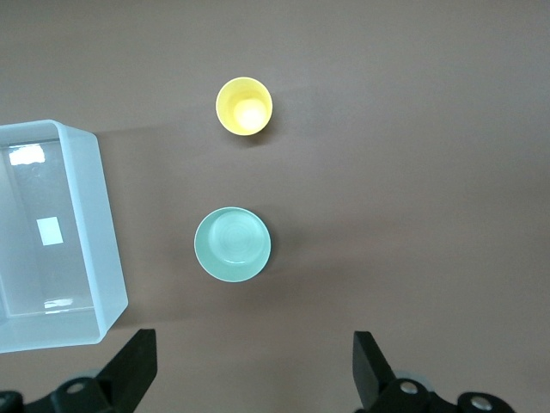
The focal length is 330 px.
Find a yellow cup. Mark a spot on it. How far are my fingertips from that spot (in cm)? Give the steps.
Where the fingertips would meet: pixel (256, 336), depth ≈ 16.4 cm
Yellow cup: pixel (243, 102), depth ≈ 51.8 cm
Forward = object depth - fingertip depth = 51.8 - 16.4 = 35.4 cm
Right of the fingertips ≈ -4.3 cm
Down from the fingertips ≈ -22.9 cm
Total distance = √(forward² + right² + down²) = √(35.4² + (-4.3)² + (-22.9)²) = 42.4 cm
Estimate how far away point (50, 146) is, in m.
0.540
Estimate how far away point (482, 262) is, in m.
0.561
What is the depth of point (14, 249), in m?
0.569
